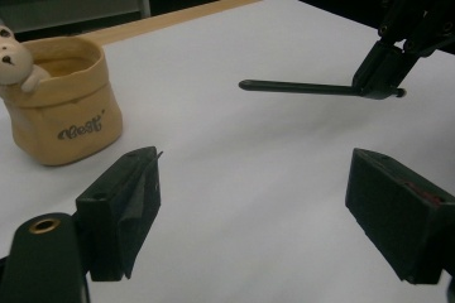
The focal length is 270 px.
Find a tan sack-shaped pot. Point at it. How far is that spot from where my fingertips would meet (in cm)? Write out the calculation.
Where the fingertips would meet: at (252, 167), depth ≈ 11.2 cm
Tan sack-shaped pot: at (66, 115), depth ≈ 19.9 cm
Forward = object depth − fingertip depth = 19.9 − 11.2 = 8.7 cm
Right of the fingertips ≈ -12.8 cm
Down from the fingertips ≈ -3.3 cm
Total distance = √(forward² + right² + down²) = √(8.7² + (-12.8)² + (-3.3)²) = 15.8 cm
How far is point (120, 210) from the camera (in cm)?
6.8
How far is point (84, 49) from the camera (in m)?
0.228
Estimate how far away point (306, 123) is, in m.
0.294
